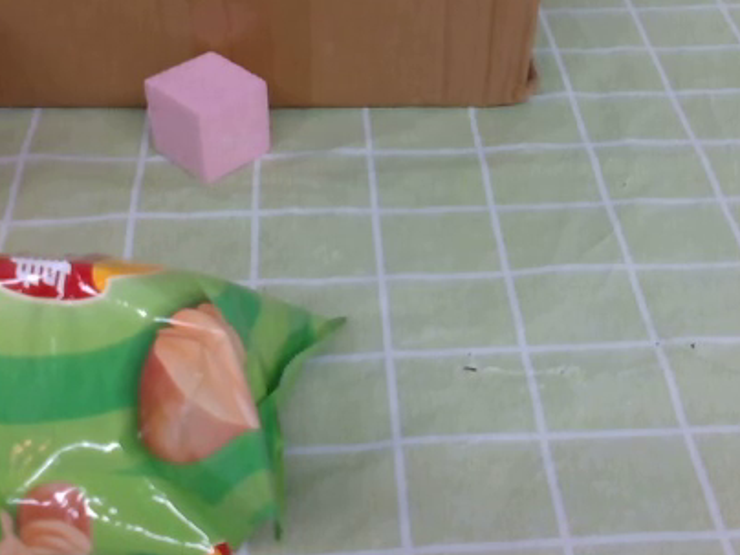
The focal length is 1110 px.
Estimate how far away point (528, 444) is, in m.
0.37
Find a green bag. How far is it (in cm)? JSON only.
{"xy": [50, 416], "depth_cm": 30.1}
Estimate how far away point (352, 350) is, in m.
0.40
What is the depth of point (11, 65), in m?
0.48
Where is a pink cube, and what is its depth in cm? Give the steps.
Position in the image: (209, 105)
Edges: (154, 141), (265, 93)
Size in pixels = √((265 - 154)² + (141 - 93)²) = 121 px
Real size ≈ 5.3 cm
Distance from the camera = focal length × real size / size in pixels = 1110 × 5.3 / 121 = 48.6 cm
